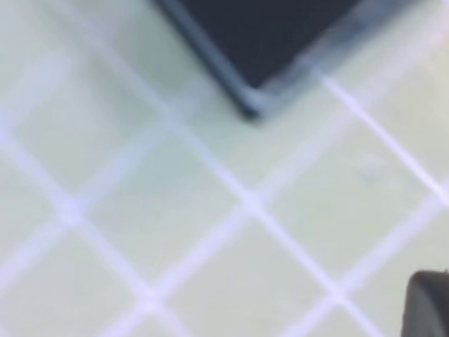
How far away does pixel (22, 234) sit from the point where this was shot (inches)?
About 11.0 in.
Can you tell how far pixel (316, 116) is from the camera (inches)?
About 11.1 in.
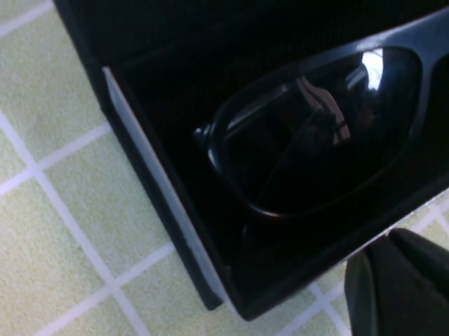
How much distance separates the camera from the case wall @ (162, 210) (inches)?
About 5.0 in.
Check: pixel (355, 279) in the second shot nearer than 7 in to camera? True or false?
True.
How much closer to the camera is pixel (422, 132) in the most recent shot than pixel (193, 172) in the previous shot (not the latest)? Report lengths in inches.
6.7 in.
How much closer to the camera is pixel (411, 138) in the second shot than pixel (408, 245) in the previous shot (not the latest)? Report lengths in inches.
6.6 in.
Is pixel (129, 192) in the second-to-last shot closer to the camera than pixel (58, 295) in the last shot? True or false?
False.
